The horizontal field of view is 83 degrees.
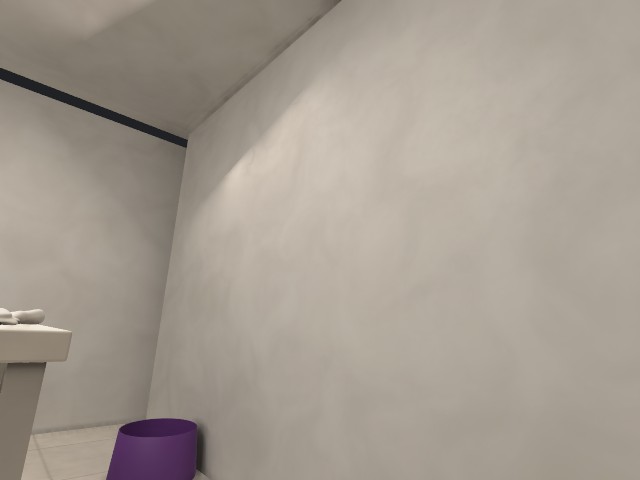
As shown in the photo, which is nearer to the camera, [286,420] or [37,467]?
[286,420]

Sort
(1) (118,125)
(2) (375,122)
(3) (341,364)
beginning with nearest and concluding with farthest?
1. (3) (341,364)
2. (2) (375,122)
3. (1) (118,125)

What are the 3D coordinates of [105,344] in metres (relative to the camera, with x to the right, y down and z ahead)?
(-1.718, 0.837, 2.893)

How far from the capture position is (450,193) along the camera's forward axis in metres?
1.204

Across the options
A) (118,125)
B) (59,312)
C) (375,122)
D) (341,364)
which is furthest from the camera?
(118,125)

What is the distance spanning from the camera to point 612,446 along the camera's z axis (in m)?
0.787

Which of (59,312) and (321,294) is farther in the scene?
(59,312)

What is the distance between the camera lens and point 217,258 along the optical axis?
2396mm

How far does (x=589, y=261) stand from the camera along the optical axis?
88.4 centimetres

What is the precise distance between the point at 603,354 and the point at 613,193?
1.257 ft

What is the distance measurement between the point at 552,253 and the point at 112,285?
10.216 feet

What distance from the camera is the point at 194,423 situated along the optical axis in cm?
211.3

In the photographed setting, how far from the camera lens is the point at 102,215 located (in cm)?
301.6

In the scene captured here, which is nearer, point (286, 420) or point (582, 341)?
point (582, 341)

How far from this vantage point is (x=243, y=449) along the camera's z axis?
5.806ft

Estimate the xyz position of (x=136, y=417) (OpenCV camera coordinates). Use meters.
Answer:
(-1.506, 1.456, 2.964)

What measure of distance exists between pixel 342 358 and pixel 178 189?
2.709m

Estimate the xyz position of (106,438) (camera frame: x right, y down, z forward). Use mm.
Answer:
(-1487, 1382, 2516)

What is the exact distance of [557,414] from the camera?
0.871 meters

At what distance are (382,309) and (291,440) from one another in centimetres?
72.5

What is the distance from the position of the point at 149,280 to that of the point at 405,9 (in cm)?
283.0

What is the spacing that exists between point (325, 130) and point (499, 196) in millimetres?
966

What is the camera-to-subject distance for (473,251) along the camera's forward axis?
1.106 m
